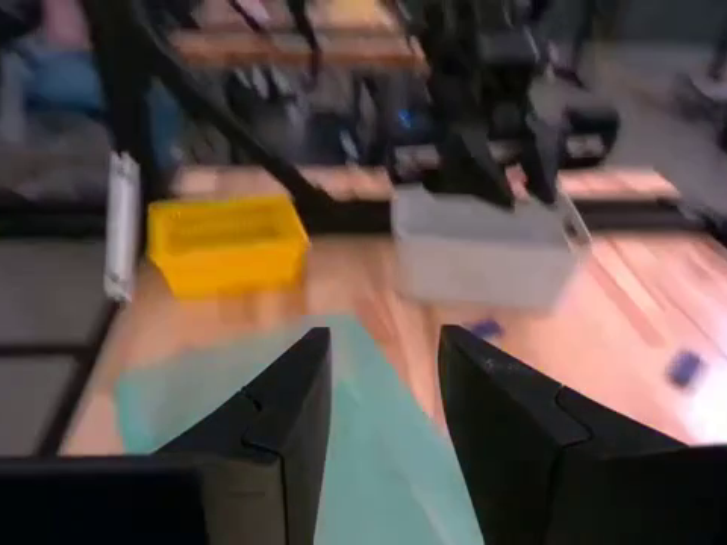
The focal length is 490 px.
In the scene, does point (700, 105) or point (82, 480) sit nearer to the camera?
point (82, 480)

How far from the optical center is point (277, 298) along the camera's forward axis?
513mm

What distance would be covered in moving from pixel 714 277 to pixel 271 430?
0.675 meters

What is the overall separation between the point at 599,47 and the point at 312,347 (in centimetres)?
564.0

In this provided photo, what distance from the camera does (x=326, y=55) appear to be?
1.409 meters

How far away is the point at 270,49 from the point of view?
4.596ft

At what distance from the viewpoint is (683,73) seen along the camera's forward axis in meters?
4.443

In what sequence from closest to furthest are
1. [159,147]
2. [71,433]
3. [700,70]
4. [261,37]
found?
[71,433]
[159,147]
[261,37]
[700,70]

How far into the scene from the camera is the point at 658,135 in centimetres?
330.6

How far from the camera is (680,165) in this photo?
9.630 feet

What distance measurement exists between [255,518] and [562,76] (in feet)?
16.250

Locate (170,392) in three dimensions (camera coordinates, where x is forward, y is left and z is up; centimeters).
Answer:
(40.5, 16.2, -10.0)

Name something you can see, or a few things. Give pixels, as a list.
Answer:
- yellow mesh basket [229,242]

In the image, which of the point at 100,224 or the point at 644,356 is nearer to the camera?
the point at 644,356

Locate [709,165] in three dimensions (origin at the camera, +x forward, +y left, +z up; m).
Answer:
(2.958, -2.037, 0.629)

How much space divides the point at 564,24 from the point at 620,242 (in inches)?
180.52

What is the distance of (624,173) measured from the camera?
799 millimetres

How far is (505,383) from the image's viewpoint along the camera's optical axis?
78 millimetres
